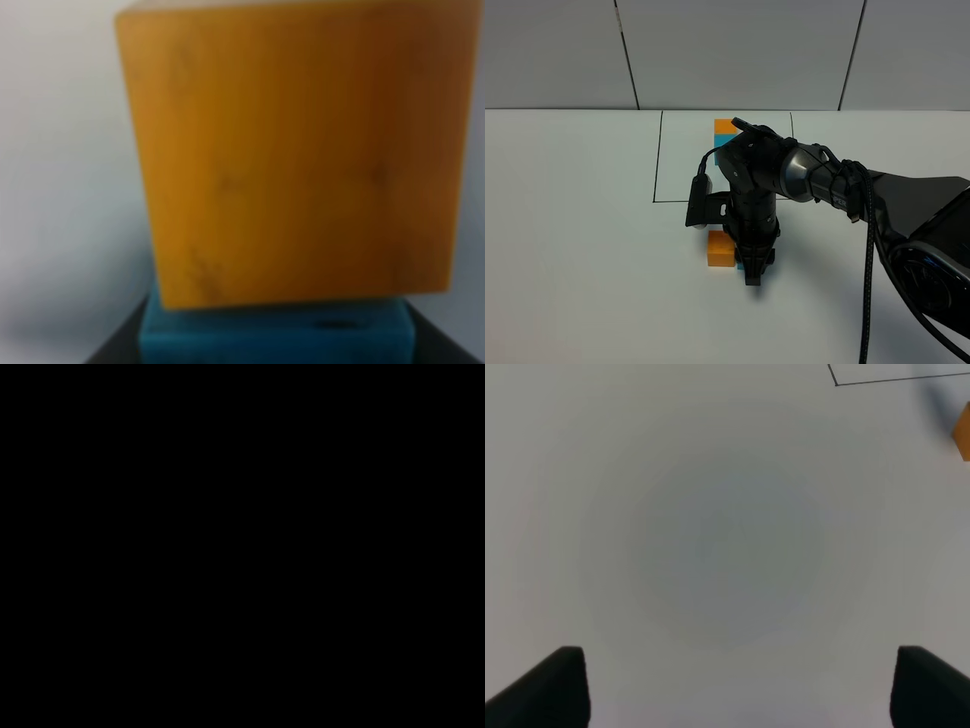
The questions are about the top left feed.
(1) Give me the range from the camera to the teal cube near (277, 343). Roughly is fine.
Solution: 0.07 m
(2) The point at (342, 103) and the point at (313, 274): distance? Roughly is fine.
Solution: 0.03 m
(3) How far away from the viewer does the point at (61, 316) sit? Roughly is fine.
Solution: 0.12 m
